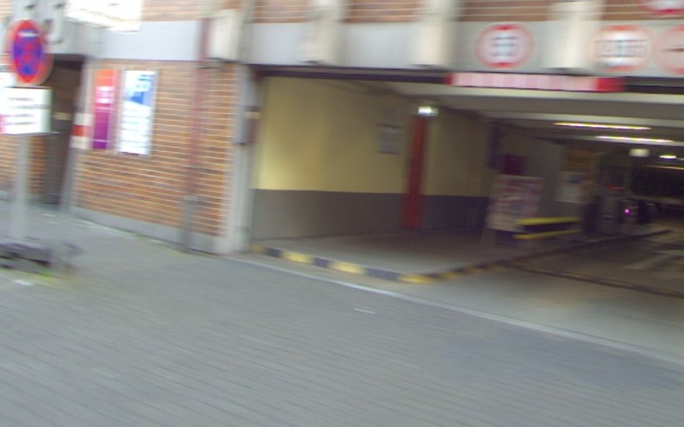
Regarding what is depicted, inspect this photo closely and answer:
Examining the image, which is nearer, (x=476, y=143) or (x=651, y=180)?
(x=476, y=143)

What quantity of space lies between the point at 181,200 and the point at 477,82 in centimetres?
396

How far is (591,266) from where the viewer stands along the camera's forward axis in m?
10.6

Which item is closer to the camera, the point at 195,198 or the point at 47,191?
the point at 195,198

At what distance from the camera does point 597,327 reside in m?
6.20

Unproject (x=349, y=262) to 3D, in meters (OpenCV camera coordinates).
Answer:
(0.09, 0.53, 7.91)

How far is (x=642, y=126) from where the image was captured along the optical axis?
10398 mm

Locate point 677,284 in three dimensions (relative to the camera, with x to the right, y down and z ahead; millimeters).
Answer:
(4662, 956, 9466)

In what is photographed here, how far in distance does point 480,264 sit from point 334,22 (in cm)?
362

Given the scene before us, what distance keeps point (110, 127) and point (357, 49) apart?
12.6 ft

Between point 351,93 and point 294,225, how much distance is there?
83.4 inches

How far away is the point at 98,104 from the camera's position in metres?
9.22

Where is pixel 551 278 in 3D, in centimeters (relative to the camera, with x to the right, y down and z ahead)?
(273, 81, 897)

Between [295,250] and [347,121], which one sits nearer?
[295,250]

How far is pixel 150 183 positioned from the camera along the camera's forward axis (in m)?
8.66

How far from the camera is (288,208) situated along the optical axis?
932 cm

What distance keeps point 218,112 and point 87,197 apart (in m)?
2.56

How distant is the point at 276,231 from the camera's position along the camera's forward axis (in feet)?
30.0

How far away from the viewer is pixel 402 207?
11.9 metres

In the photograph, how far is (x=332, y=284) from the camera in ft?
23.6

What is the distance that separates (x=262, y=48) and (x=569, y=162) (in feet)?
37.0

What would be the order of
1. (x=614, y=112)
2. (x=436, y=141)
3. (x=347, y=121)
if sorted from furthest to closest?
(x=436, y=141)
(x=347, y=121)
(x=614, y=112)

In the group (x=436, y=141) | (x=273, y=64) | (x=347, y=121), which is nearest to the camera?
(x=273, y=64)
